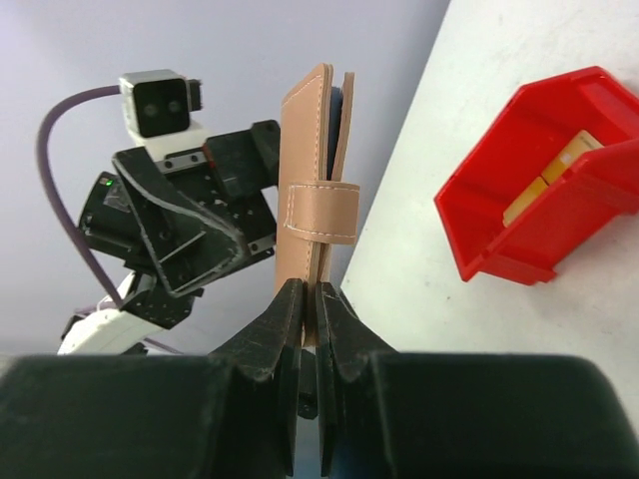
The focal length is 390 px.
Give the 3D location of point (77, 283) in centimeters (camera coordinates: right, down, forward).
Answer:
(-47.7, 9.1, 77.4)

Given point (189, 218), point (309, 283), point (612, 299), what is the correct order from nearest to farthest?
point (309, 283) < point (189, 218) < point (612, 299)

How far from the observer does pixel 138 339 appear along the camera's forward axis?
1.497 feet

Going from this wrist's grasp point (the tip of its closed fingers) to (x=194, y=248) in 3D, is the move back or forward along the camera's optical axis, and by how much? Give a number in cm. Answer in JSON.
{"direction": "forward", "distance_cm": 9.4}

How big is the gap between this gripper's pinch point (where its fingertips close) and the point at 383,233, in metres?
0.571

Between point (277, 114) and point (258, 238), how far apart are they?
1.706 ft

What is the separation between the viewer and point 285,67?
0.741 m

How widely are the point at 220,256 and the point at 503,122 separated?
29.4 centimetres

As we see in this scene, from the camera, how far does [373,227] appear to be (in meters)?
0.755

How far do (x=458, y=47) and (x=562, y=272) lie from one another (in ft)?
1.468

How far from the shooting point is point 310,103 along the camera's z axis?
0.469 ft

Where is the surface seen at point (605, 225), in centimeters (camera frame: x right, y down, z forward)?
(23.7, -1.1, 31.9)

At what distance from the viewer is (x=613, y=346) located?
0.288 metres

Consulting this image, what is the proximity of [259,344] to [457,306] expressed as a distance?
1.396 ft

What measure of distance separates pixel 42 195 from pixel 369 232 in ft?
2.014

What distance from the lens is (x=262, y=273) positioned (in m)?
0.848

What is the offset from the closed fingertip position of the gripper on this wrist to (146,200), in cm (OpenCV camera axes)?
(-10.7, -4.3, 10.1)

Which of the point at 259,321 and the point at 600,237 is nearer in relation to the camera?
the point at 259,321

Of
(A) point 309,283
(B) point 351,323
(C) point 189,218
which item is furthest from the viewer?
(C) point 189,218

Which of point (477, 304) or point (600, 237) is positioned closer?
point (600, 237)

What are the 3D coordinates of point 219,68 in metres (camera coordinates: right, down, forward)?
(-0.181, -0.312, 0.719)

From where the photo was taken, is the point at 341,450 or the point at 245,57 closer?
the point at 341,450

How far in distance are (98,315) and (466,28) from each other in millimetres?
673

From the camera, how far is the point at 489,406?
3.1 cm

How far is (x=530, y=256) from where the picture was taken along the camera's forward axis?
1.107 feet

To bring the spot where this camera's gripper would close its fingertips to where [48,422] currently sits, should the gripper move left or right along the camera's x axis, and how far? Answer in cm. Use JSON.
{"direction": "left", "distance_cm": 1.8}

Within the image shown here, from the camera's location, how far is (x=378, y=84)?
0.784 meters
